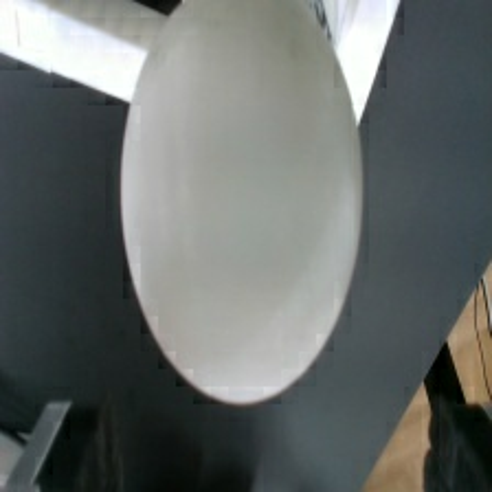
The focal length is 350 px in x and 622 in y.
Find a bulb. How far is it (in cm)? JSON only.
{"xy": [242, 174], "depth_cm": 7.3}
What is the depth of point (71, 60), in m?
0.193
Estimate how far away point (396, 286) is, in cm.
30.2
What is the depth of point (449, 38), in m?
0.217
